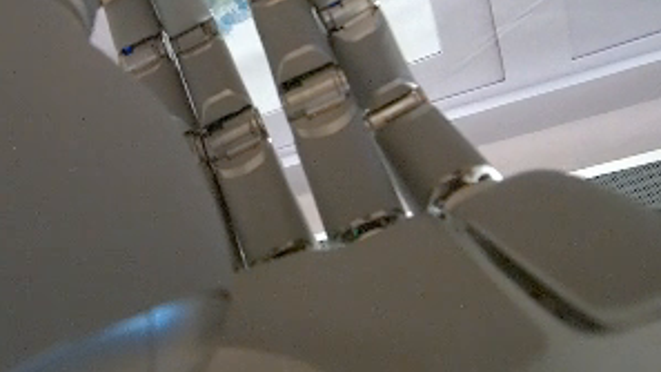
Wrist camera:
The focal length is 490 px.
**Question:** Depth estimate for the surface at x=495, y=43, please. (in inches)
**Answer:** 21

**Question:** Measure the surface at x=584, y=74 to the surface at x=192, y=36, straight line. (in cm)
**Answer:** 52

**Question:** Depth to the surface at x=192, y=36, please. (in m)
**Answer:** 0.13

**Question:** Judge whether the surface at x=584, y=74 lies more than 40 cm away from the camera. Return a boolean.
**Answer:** True

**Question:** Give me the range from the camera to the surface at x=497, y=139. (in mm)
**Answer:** 619

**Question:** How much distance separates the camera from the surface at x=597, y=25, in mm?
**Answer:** 526

